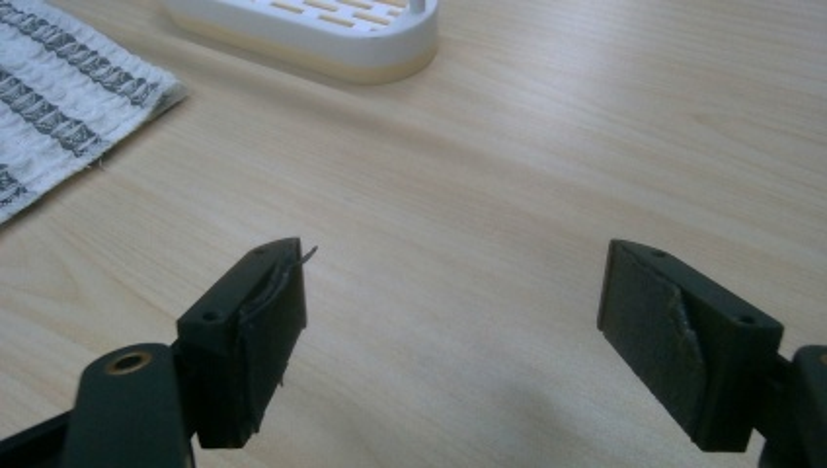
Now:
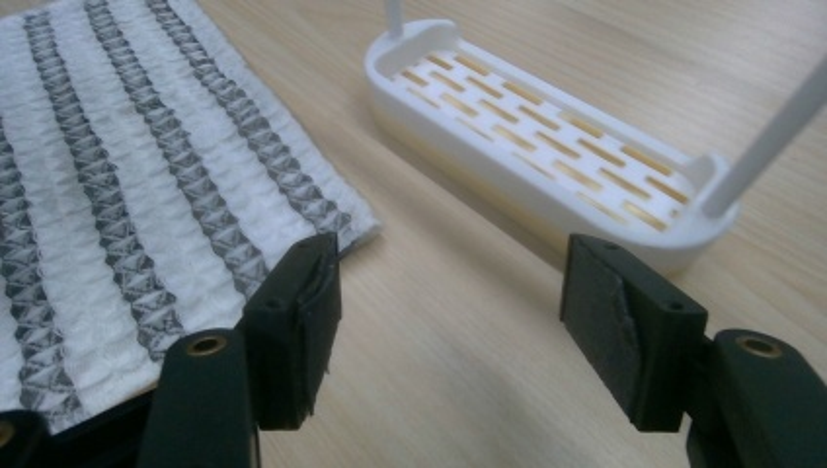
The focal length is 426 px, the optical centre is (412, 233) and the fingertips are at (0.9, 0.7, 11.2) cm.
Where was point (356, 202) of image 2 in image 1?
[162, 75]
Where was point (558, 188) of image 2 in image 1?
[304, 17]
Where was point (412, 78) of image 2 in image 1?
out of view
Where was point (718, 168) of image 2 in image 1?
out of view
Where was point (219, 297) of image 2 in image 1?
[49, 157]
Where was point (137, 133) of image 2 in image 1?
out of view
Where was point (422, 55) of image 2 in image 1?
out of view
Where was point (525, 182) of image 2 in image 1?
[279, 19]
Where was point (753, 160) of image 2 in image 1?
out of view
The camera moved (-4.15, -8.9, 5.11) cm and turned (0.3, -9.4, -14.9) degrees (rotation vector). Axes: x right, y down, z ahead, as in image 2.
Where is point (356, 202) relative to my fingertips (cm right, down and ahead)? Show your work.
Match in image 1: (162, 75)
Lens distortion: small
Corrected for the turn = (162, 75) rotated by (-0.3, 9.4, 14.9) degrees = (292, 42)
Disparity in y = 42 - 202 = -160 px
Pixels from centre = 42 - 233 = -191 px
Depth = (focal length · move down - pixels from centre · move ahead) / disparity = (426 · (-8.9) - (-191) · 5.11) / (-160) = (-3791.4 - (-976.01)) / (-160) = -2815.39 / (-160) = 17.6 cm
Right of the camera = (x - centre x) · depth / focal length = (356 - 412) · 17.6 / 426 = -2.3 cm
Down from the camera = (y - centre y) · depth / focal length = (202 - 233) · 17.6 / 426 = -1.3 cm
From the fingertips = (right, down, depth) - fingertips = (-2.3, -1.3, 17.6) - (0.9, 0.7, 11.2) = (-3.2, -2.0, 6.4) cm
Is that point where the fingertips would close? no
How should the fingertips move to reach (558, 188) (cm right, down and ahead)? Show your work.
Match in image 1: (304, 17)
Lens distortion: small
Corrected for the turn = (304, 17) rotated by (-0.3, 9.4, 14.9) degrees = (433, 12)
Disparity in y = 12 - 188 = -176 px
Pixels from centre = 12 - 233 = -221 px
Depth = (focal length · move down - pixels from centre · move ahead) / disparity = (426 · (-8.9) - (-221) · 5.11) / (-176) = (-3791.4 - (-1129.31)) / (-176) = -2662.09 / (-176) = 15.1 cm
Right of the camera = (x - centre x) · depth / focal length = (558 - 412) · 15.1 / 426 = 5.2 cm
Down from the camera = (y - centre y) · depth / focal length = (188 - 233) · 15.1 / 426 = -1.6 cm
From the fingertips = (right, down, depth) - fingertips = (5.2, -1.6, 15.1) - (0.9, 0.7, 11.2) = (4.3, -2.3, 3.9) cm
Is that point where the fingertips would close? no
